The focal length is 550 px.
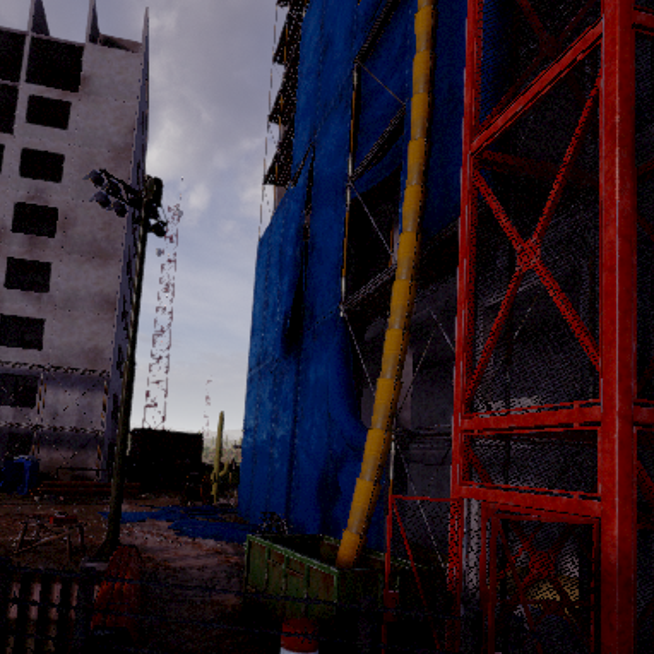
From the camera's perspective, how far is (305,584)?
28.0 ft

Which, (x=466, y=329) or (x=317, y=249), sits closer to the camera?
(x=466, y=329)

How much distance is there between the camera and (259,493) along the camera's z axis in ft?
80.7

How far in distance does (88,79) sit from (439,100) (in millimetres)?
36882

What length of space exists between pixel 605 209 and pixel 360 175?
12.4 m

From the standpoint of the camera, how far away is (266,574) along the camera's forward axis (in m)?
9.81

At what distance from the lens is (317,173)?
2168cm

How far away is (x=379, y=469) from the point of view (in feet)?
33.5

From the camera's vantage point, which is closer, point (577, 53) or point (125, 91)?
point (577, 53)

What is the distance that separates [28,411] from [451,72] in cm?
3326

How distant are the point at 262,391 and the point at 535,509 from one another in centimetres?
2111

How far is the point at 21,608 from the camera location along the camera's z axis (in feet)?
40.6

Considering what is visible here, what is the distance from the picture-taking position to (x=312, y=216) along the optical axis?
21.6 meters

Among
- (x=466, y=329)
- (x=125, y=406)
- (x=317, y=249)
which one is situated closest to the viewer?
(x=466, y=329)

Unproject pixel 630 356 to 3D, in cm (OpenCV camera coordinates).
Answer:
(278, 32, 546)

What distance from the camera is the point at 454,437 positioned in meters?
7.74

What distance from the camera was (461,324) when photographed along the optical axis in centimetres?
807

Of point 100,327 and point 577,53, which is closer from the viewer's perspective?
point 577,53

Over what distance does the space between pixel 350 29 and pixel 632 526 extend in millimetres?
18876

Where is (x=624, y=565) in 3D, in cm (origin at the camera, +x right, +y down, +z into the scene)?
(261, 214, 497)

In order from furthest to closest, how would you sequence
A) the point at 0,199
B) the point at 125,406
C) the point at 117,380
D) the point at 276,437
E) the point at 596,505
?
the point at 117,380 > the point at 0,199 > the point at 276,437 > the point at 125,406 > the point at 596,505

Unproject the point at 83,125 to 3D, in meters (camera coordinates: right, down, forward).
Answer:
(-17.70, -14.30, 39.87)

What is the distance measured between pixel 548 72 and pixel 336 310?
10590 mm
